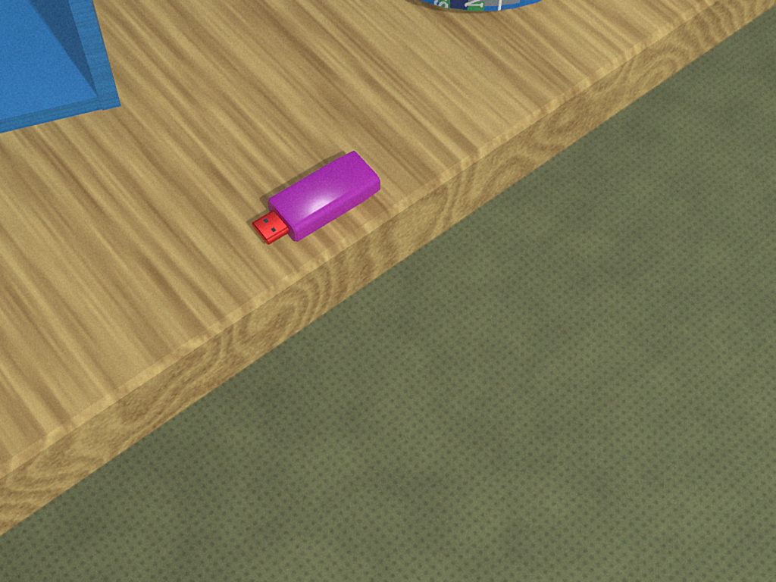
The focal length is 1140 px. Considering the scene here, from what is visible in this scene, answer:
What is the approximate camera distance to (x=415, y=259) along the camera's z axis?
1257mm

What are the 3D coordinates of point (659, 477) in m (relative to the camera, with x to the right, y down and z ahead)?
(0.270, 0.185, 1.128)

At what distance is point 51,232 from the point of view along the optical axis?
307mm

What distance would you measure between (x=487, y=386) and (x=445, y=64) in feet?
2.817

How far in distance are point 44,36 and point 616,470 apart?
89.7 cm

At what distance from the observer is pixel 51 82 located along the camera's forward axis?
12.89 inches

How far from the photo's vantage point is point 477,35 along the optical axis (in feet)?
1.135

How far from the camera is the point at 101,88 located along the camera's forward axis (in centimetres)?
32.2

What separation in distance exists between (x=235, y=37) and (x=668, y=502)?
0.881 m

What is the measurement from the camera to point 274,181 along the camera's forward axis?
0.317 metres

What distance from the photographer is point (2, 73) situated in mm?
329

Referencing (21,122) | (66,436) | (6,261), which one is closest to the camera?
(66,436)

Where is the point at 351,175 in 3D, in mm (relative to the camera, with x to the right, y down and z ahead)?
(-10, -31, 309)

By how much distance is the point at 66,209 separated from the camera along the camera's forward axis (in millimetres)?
311

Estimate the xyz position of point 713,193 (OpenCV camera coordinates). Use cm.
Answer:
(37.4, -11.2, 130.8)

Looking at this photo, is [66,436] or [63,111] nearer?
[66,436]

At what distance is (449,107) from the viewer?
33.1 centimetres

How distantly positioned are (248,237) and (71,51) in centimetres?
8.3

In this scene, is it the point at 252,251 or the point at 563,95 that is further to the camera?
the point at 563,95

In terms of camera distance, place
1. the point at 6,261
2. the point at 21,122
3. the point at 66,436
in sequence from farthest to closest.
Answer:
the point at 21,122
the point at 6,261
the point at 66,436

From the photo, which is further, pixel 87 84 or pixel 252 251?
pixel 87 84

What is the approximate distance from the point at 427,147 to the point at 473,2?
50 mm
